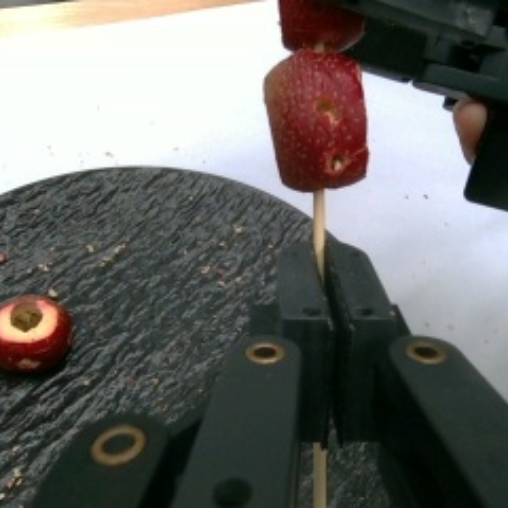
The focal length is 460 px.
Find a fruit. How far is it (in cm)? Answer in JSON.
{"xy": [26, 337], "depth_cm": 16.3}
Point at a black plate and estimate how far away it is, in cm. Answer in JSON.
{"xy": [151, 242], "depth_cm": 22.4}
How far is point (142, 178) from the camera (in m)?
0.24
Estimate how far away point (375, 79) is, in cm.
42.8
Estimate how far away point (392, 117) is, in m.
0.38
